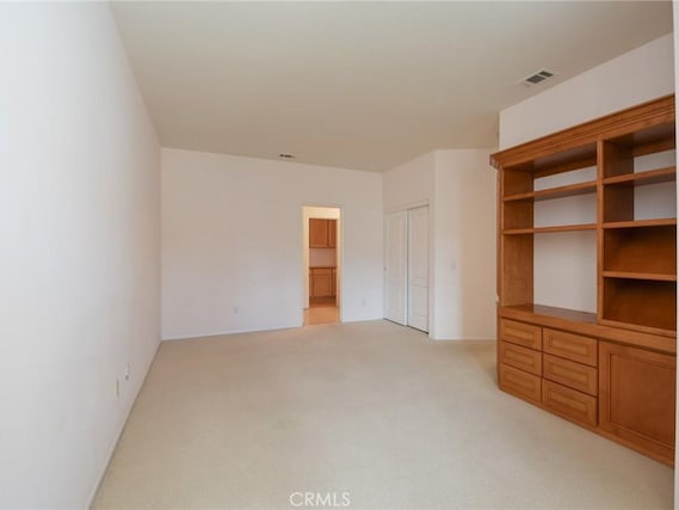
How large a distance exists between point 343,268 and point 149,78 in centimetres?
389

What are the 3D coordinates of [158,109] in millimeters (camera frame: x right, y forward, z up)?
(-1844, 3401, 1480)

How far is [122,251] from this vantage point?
2333 millimetres

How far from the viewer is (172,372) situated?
3.43 metres

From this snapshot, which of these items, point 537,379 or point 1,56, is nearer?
point 1,56

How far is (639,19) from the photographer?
2.13 metres

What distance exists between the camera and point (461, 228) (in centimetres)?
477

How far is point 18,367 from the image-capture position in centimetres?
101

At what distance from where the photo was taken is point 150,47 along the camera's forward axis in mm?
2364

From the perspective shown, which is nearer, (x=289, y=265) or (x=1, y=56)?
(x=1, y=56)

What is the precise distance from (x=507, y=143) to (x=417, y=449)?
9.45ft

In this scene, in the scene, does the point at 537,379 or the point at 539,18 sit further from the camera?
the point at 537,379

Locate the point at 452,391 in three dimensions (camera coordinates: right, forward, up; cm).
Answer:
(100, 301, -121)

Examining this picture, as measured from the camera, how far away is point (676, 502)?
1.58 metres

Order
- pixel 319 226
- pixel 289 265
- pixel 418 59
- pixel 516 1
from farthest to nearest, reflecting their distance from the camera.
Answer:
pixel 319 226, pixel 289 265, pixel 418 59, pixel 516 1

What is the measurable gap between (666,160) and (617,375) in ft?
4.93

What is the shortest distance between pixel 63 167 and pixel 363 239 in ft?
16.1

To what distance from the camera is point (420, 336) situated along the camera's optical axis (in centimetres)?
492

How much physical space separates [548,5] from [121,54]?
9.00 feet

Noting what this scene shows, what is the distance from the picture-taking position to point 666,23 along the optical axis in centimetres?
216

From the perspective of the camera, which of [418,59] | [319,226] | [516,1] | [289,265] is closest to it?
[516,1]

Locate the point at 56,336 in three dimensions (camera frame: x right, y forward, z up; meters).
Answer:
(-1.08, 1.27, -0.31)

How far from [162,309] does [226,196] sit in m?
1.84
